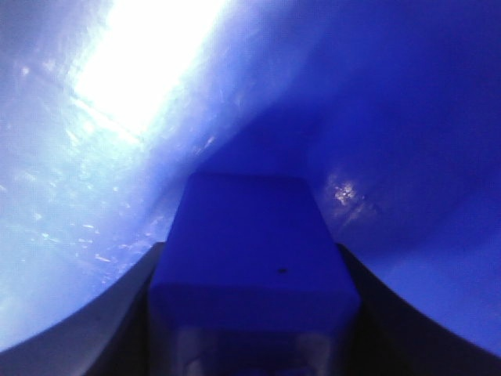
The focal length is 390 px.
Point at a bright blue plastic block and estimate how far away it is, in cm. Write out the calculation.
Location: (253, 291)
Opposite edges: (154, 275), (348, 275)
Size in the image = 348 − 154 = 194 px
Real size ≈ 3.9 cm
Distance from the camera = focal length × real size ÷ size in the image = 390 × 3.9 ÷ 194 = 7.8 cm
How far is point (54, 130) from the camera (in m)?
0.143
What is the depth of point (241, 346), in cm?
7.6
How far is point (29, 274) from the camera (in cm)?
16.2
